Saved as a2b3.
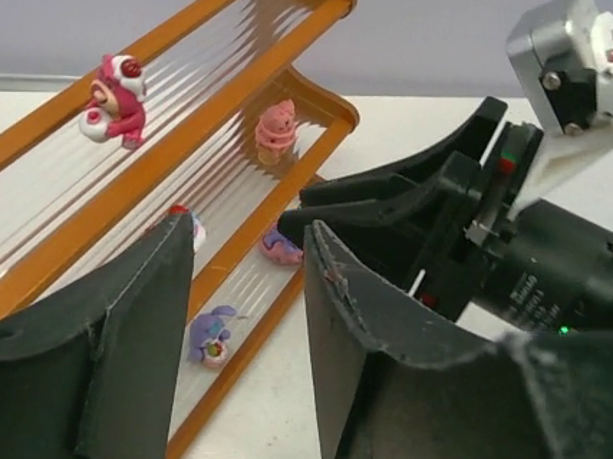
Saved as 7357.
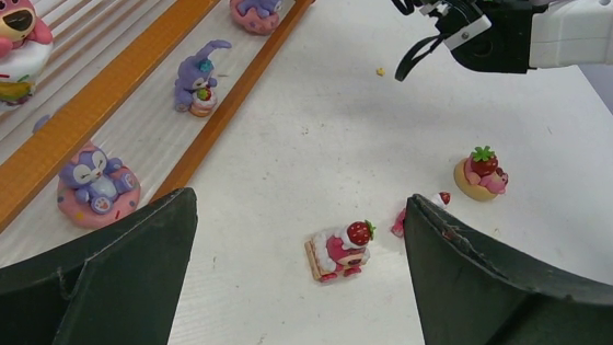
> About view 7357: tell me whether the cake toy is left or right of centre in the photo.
right
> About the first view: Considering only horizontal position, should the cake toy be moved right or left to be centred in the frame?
right
